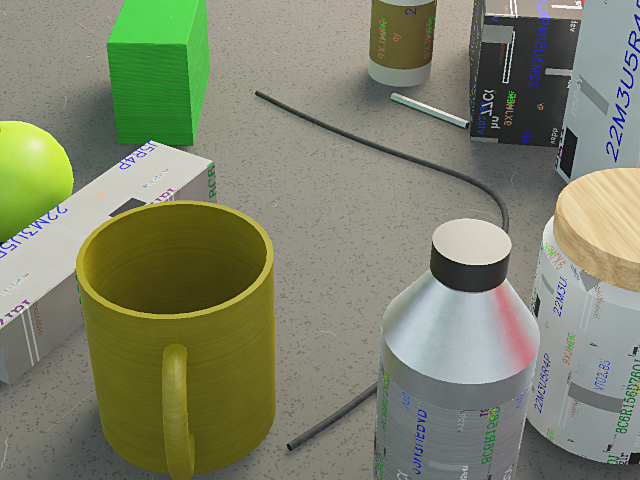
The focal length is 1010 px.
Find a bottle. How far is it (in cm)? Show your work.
Pixel: (455, 364)
Endpoints: (380, 346), (536, 356)
Size in pixels = sqrt((536 - 380)**2 + (356 - 346)**2) = 156 px
Actual size ~ 6.2 cm
Distance = focal length * actual size / size in pixels = 1010 * 6.2 / 156 = 40.1 cm
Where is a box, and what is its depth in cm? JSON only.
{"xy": [521, 69], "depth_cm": 69.0}
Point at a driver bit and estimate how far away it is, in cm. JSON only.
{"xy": [430, 111], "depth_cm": 75.4}
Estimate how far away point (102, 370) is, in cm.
45.5
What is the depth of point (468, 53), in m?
0.845
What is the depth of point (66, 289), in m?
0.537
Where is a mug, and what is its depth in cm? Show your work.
Pixel: (205, 344)
Endpoints: (88, 342), (274, 338)
Size in pixels = sqrt((274 - 88)**2 + (342 - 338)**2) = 186 px
Actual size ~ 8.4 cm
Distance = focal length * actual size / size in pixels = 1010 * 8.4 / 186 = 45.6 cm
